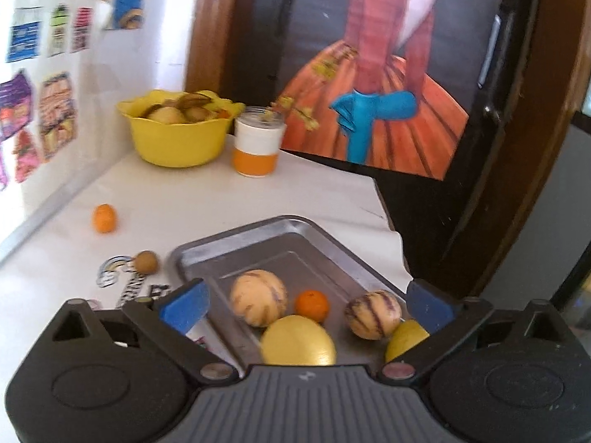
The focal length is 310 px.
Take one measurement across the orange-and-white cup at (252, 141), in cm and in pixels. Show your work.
Physical size ~ 7.7 cm
Opposite edges: (235, 140), (280, 143)
Apparent size = sqrt((280 - 235)**2 + (143 - 140)**2) = 45 px
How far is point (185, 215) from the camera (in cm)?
39.3
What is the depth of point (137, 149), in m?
0.465
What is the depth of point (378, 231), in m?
0.445
